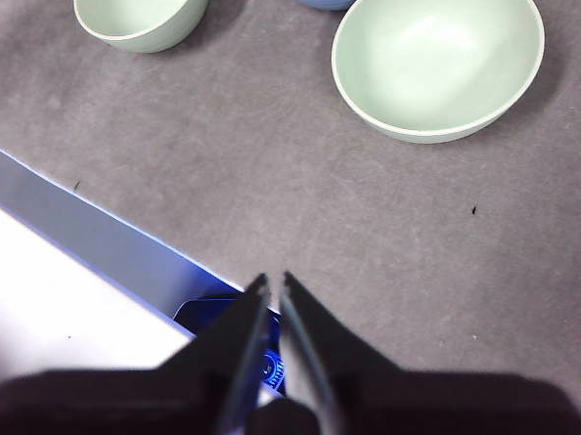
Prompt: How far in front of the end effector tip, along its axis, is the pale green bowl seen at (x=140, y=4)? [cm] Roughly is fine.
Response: 39 cm

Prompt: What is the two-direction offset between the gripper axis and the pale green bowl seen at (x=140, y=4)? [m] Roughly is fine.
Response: left by 0.14 m, up by 0.09 m

